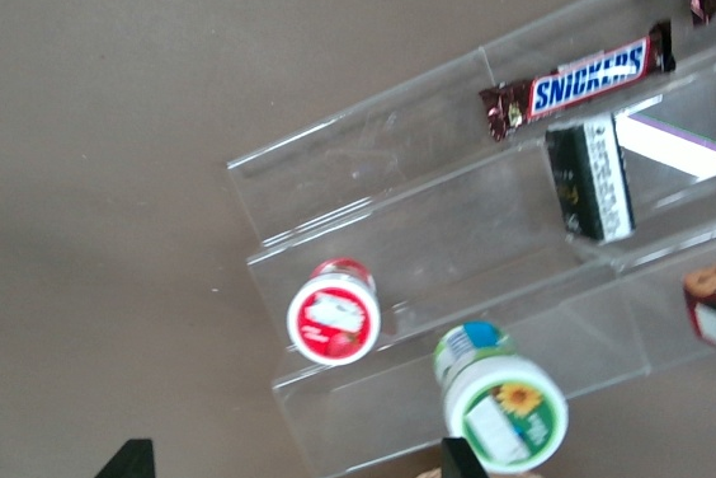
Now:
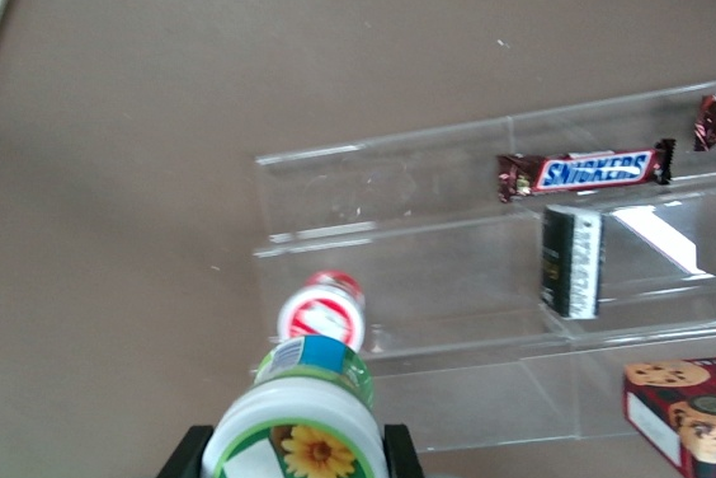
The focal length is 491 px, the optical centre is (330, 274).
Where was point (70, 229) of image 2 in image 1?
[57, 287]
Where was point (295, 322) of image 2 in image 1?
[304, 322]
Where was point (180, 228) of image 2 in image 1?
[168, 257]
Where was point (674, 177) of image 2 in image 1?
[679, 61]
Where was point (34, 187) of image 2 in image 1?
[11, 254]
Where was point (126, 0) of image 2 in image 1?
[51, 36]
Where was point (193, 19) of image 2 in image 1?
[124, 36]
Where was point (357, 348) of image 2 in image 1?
[376, 334]
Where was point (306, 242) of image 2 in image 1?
[300, 236]
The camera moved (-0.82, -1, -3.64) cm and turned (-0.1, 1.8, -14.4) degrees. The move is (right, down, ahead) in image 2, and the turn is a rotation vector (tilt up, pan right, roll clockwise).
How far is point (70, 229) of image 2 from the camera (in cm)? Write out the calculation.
Same point in image 1: (57, 287)
Lens distortion: small
With the camera's turn undone = (57, 287) rotated by (0.1, -1.8, 14.4) degrees = (42, 215)
Disparity in x = 42 - 70 = -28 px
Pixels from centre = 42 - 330 = -288 px
Depth = (focal length * move right - pixels from centre * move ahead) / disparity = (491 * (-0.82) - (-288) * (-3.64)) / (-28) = (-402.62 - 1048.32) / (-28) = -1450.94 / (-28) = 51.8 cm
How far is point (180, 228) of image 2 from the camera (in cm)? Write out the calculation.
Same point in image 1: (168, 257)
Lens distortion: small
With the camera's turn undone = (168, 257) rotated by (0.1, -1.8, 14.4) degrees = (160, 214)
Disparity in x = 160 - 180 = -20 px
Pixels from centre = 160 - 330 = -170 px
Depth = (focal length * move right - pixels from centre * move ahead) / disparity = (491 * (-0.82) - (-170) * (-3.64)) / (-20) = (-402.62 - 618.8) / (-20) = -1021.42 / (-20) = 51.1 cm
